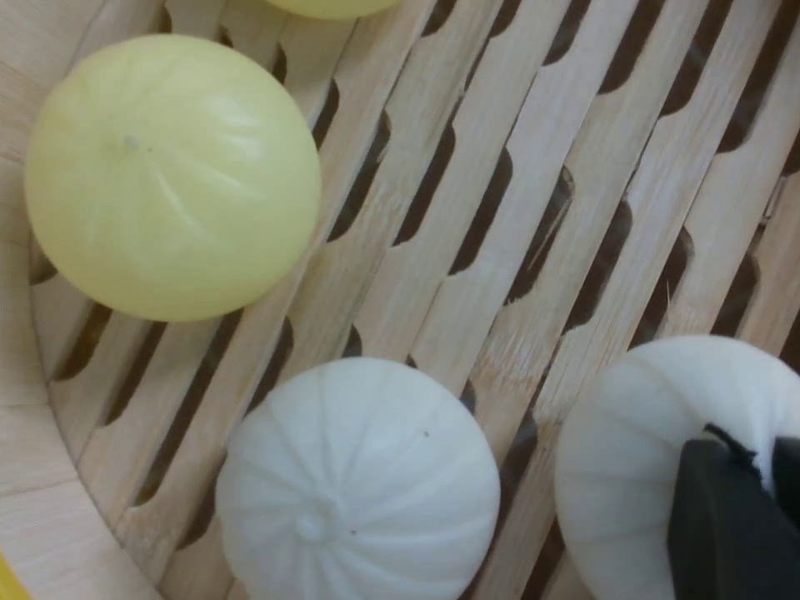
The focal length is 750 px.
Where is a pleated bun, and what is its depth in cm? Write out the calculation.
Position in the image: (630, 467)
Endpoints: (565, 545), (784, 363)
Span in pixels = sqrt((784 - 565)^2 + (545 - 363)^2) = 285 px
Real span: about 5.0 cm
Distance from the camera = focal length * real span / span in pixels = 750 * 5.0 / 285 = 13.2 cm
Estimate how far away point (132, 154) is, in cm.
13.5
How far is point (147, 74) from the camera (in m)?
0.138
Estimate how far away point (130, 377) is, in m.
0.164
